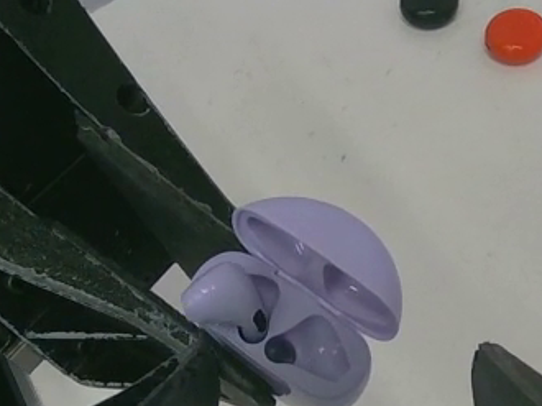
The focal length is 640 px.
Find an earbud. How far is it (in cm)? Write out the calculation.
Position in the image: (224, 296)
Edges: (190, 285), (265, 311)
Size in the image = sqrt((265 - 190)^2 + (311 - 285)^2) = 79 px
True size: about 1.9 cm
Distance from the camera = focal length * true size / size in the image = 640 * 1.9 / 79 = 15.4 cm
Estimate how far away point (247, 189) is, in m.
0.480
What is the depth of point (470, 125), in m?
0.484
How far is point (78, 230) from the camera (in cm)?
19.3
